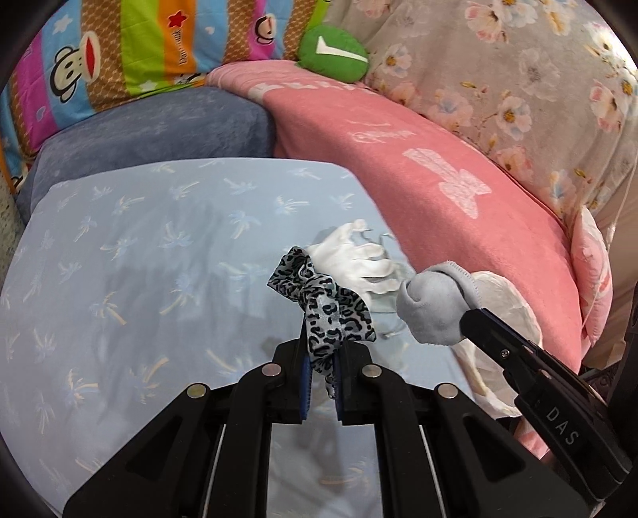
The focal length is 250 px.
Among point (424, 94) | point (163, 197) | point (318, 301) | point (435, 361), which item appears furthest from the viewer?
point (424, 94)

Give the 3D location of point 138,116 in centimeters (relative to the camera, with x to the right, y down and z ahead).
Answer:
(-53.4, -41.5, 45.6)

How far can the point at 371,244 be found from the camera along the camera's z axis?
30.6cm

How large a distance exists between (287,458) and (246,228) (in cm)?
26.1

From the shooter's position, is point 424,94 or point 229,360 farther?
point 424,94

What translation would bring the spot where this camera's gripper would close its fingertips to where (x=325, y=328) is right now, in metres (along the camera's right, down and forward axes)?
(0.001, -0.008, -0.035)

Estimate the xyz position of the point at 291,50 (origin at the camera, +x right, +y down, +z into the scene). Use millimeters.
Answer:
(-153, -976, 821)

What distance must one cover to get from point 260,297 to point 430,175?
40.6cm

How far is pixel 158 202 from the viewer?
284 millimetres

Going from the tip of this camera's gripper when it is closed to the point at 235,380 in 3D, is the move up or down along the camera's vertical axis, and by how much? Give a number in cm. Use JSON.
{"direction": "down", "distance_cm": 7.2}

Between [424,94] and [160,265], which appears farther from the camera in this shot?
[424,94]

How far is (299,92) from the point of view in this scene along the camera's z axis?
0.60 metres

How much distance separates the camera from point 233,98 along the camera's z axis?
2.016ft

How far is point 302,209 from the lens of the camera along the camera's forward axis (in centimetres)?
35.2

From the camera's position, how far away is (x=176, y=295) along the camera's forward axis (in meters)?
0.22

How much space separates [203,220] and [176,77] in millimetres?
772

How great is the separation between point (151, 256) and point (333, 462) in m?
0.29

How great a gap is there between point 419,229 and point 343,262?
0.826 feet

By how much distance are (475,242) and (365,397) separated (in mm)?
427

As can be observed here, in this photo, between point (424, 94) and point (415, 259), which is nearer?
point (415, 259)

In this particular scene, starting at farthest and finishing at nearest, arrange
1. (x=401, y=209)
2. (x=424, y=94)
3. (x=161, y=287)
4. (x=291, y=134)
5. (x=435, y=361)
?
(x=424, y=94), (x=291, y=134), (x=401, y=209), (x=435, y=361), (x=161, y=287)

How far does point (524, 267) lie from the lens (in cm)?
38.4

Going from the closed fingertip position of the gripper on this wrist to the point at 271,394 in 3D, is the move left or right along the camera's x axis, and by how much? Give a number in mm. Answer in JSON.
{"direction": "left", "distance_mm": 17}

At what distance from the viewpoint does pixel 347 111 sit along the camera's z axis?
59.5cm

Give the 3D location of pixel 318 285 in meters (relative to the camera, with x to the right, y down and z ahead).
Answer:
(-0.003, 0.012, 0.114)

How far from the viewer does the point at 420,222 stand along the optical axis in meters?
0.45

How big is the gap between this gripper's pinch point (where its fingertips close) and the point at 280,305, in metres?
0.13
